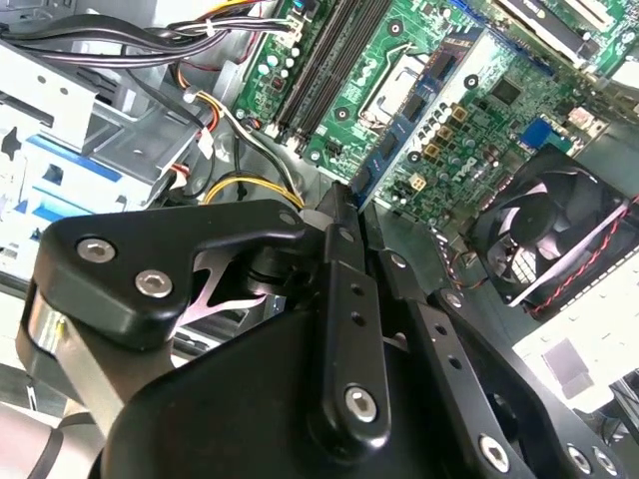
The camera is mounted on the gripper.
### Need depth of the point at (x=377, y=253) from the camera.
0.129 m.

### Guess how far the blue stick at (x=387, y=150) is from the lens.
0.159 m.

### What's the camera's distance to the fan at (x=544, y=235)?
0.258 m.

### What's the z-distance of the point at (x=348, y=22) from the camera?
0.289 m.

